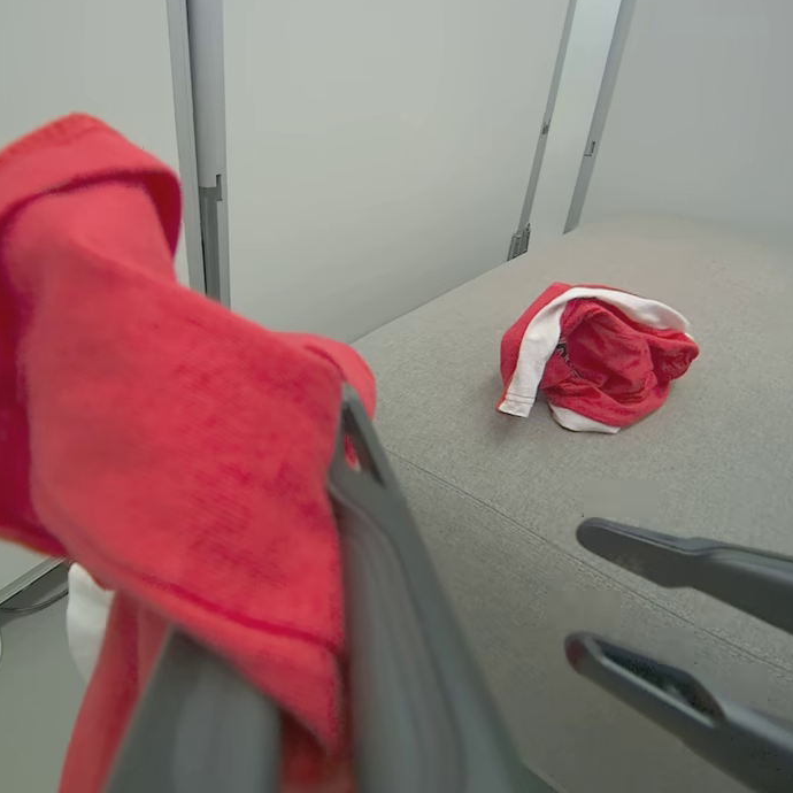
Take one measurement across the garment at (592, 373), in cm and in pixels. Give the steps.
Actual size ≈ 12.5 cm
Edge pixels: (578, 430), (615, 289)
Size in the image = sqrt((615 - 578)^2 + (430 - 289)^2) = 146 px
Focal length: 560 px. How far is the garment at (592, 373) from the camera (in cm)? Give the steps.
Depth = focal length * actual size / size in the image = 560 * 12.5 / 146 = 47.9 cm
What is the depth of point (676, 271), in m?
0.82
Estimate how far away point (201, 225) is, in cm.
71.8
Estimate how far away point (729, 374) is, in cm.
57.0
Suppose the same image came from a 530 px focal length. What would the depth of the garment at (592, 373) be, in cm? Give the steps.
Depth = focal length * actual size / size in the image = 530 * 12.5 / 146 = 45.4 cm
